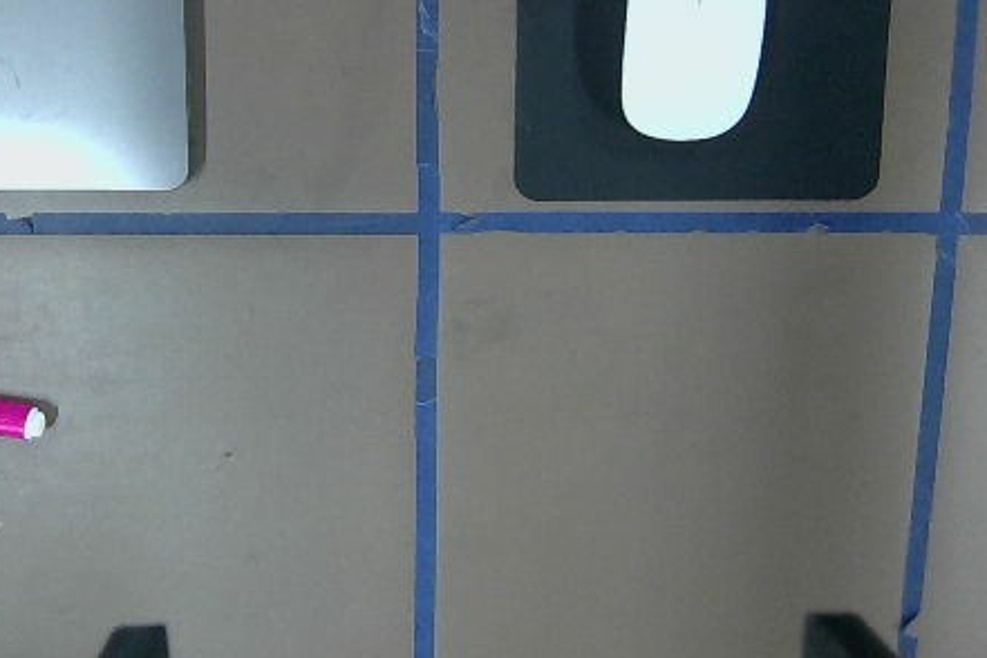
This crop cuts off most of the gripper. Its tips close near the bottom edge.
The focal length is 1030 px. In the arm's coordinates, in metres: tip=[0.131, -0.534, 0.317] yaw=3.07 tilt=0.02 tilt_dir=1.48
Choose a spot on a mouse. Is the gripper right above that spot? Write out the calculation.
Mouse: at (694, 27)
Going straight down, the gripper lands at: (432, 316)
Error right in the picture ≈ 0.111 m
Error up in the picture ≈ 0.125 m
Picture right, in the arm's axes = (cos(yaw), sin(yaw)) = (cos(3.07), sin(3.07)) = (-0.997, 0.072)
Picture up, in the arm's axes = (-sin(yaw), cos(yaw)) = (-0.072, -0.997)
Move = error right * picture right + error up * picture up = 0.111 * (-0.997, 0.072) + 0.125 * (-0.072, -0.997) = (-0.120, -0.117) m
Goal = tip + move = (0.131, -0.534) + (-0.120, -0.117) = (0.011, -0.651) m
Distance to move = sqrt((-0.120)^2 + (-0.117)^2) = 0.168 m
Lined up (within 0.02 m)? 0.168 >= 0.02, so no
